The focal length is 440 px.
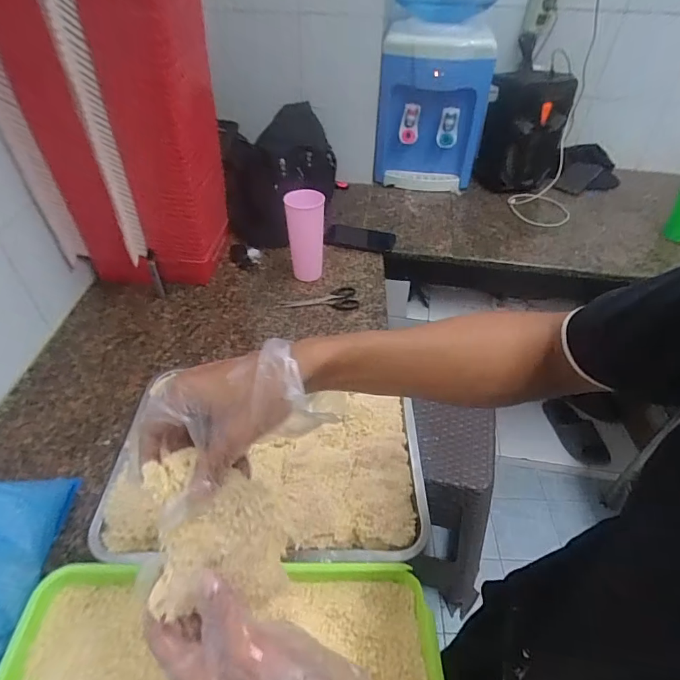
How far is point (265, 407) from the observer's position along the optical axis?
0.300 meters

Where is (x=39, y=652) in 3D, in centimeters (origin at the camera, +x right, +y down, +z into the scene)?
(-28.6, 29.7, 41.5)

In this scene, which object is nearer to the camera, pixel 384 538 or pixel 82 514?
pixel 384 538

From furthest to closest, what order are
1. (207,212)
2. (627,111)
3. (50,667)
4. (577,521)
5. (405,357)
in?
(577,521)
(627,111)
(207,212)
(50,667)
(405,357)

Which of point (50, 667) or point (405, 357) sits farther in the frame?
point (50, 667)

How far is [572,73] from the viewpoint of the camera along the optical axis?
1090 mm

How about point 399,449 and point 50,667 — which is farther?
point 399,449

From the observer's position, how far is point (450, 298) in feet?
3.904

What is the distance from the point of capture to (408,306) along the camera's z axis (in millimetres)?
1171

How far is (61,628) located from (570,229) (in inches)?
47.27

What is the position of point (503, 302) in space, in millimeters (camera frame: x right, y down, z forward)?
(443, -101, 1185)

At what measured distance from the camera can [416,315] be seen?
3.822ft

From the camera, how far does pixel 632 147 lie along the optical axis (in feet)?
4.246

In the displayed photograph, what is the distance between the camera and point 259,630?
0.287m

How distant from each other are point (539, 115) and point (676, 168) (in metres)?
0.550

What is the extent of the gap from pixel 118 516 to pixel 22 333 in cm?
44.9

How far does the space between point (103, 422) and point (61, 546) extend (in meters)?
0.180

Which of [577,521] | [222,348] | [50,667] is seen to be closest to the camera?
[50,667]

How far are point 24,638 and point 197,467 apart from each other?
30.3 cm

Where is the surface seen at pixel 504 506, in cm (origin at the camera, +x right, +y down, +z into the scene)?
(55.0, 55.6, 145.7)

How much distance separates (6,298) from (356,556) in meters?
0.692

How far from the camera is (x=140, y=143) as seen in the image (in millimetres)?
720

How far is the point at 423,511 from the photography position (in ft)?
1.712
